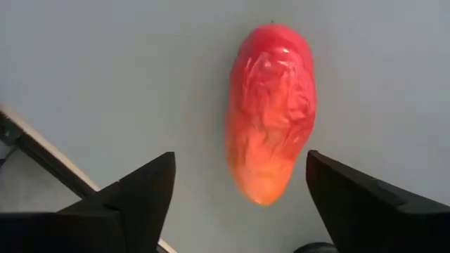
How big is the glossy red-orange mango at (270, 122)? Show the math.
Real size ~ 12.0 cm
Opposite edges: (263, 205), (279, 24)
Size in pixels = sqrt((279 - 263)**2 + (205 - 24)**2) = 182 px
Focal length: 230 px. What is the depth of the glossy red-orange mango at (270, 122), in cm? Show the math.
Depth = focal length * real size / size in pixels = 230 * 12.0 / 182 = 15.2 cm
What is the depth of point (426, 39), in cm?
16.2
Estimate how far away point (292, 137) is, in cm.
14.2
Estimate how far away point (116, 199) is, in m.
0.063
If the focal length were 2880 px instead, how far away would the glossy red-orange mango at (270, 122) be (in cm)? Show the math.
Depth = focal length * real size / size in pixels = 2880 * 12.0 / 182 = 189.9 cm
